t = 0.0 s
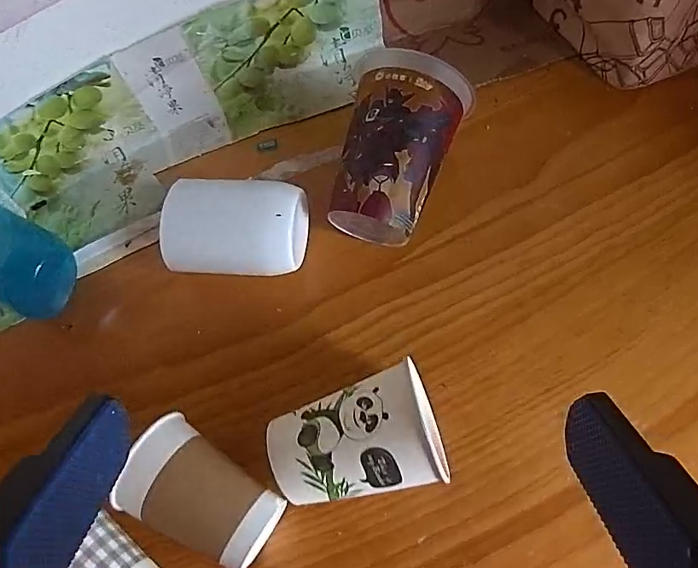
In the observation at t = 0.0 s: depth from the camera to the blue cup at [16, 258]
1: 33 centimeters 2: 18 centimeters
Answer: 1
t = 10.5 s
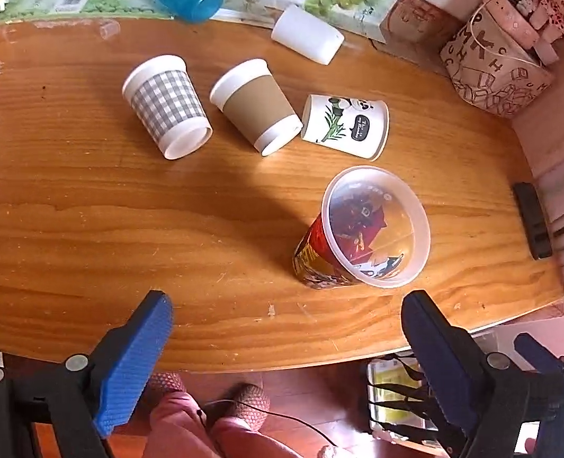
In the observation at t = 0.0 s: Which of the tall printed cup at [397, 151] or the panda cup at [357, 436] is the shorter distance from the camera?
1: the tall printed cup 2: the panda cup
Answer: 2
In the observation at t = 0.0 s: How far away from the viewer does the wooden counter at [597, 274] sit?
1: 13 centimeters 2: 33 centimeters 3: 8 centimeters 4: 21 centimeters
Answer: 2
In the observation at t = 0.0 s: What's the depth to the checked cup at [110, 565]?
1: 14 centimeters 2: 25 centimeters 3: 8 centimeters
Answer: 2
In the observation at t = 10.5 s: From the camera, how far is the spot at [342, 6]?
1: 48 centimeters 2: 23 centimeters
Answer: 1
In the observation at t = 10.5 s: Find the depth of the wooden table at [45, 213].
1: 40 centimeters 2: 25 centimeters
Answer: 2
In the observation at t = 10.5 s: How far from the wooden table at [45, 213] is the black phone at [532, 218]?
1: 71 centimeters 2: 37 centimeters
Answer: 1
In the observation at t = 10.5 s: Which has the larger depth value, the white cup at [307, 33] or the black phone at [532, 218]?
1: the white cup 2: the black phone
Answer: 2
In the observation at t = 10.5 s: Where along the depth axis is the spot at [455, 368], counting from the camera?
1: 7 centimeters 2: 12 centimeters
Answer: 1
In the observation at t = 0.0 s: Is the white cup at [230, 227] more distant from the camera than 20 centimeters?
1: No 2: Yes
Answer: 2
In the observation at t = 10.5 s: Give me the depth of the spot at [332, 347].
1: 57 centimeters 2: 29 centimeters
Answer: 2
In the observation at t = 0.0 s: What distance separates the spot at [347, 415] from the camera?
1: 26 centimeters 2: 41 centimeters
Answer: 1
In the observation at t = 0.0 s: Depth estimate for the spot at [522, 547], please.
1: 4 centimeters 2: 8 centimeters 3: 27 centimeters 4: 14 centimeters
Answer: 3
